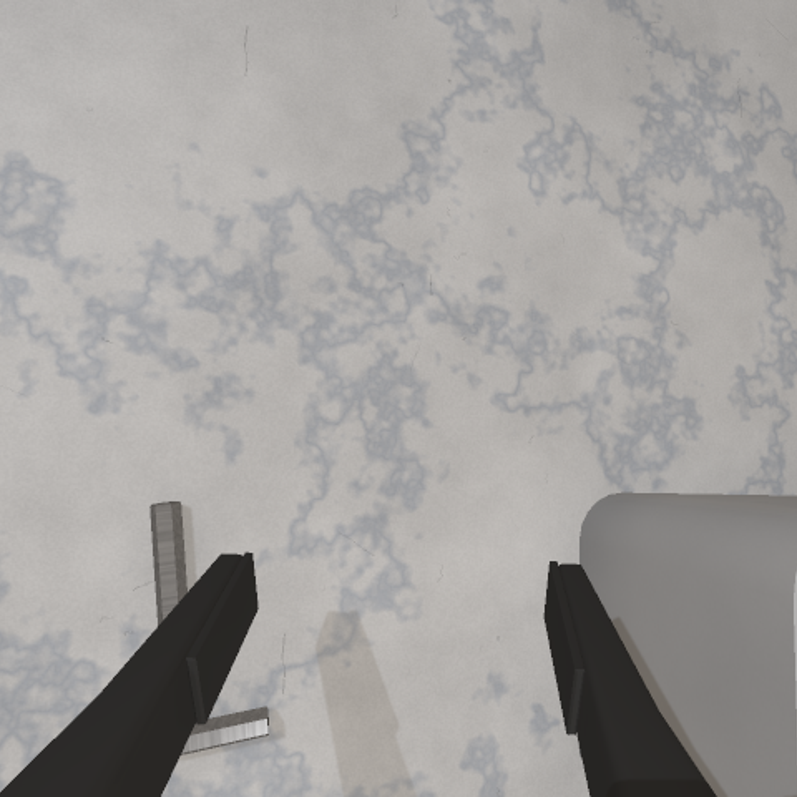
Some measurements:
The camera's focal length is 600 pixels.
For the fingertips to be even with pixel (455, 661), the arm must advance 3 cm.
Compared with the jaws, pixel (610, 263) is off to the right.
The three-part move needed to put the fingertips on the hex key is 6 cm left, 2 cm down and 2 cm forward.
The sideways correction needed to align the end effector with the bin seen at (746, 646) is 7 cm right.
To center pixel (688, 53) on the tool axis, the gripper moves 10 cm right and 13 cm up.
